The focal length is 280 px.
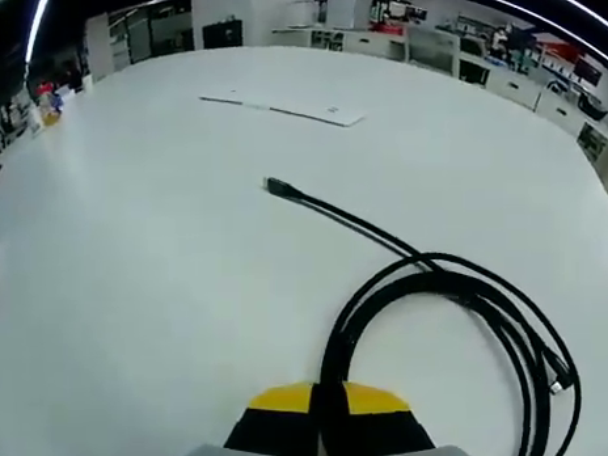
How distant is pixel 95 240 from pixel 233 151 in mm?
170

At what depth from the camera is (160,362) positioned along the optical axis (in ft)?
0.426

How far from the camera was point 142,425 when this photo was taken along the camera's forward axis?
0.102 m

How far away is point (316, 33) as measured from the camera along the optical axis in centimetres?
289.3

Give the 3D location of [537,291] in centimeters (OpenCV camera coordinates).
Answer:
(18.1, 4.3, 15.4)

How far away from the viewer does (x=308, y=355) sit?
0.134 m

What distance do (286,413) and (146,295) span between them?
132 mm

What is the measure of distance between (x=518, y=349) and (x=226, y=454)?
0.170m

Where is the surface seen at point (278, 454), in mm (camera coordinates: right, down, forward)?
(-9, 63, 58)

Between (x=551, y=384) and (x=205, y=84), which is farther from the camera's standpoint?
(x=205, y=84)

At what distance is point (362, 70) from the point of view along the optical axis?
610 mm

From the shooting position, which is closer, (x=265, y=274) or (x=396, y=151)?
(x=265, y=274)

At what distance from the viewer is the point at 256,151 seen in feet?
0.936

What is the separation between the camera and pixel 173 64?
0.917 meters

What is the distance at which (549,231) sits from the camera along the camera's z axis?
20.3cm

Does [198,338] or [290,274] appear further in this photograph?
[290,274]

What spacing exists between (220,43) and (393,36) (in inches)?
68.18

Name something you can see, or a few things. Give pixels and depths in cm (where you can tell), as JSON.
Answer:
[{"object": "black Type-C cable", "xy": [494, 302]}, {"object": "white table", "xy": [156, 271], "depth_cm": 17.6}, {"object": "strip", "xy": [285, 110], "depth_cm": 37.1}]
